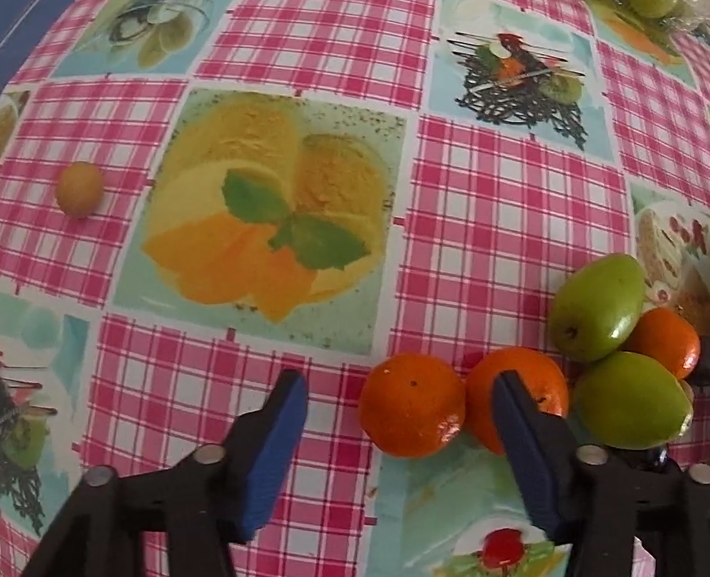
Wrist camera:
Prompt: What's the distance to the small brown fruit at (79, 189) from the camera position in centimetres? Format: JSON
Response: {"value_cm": 14.5}

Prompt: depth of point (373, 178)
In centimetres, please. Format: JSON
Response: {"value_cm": 17.3}

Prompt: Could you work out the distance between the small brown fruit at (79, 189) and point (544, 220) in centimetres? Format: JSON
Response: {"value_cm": 22.0}

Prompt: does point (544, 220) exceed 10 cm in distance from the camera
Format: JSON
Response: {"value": true}

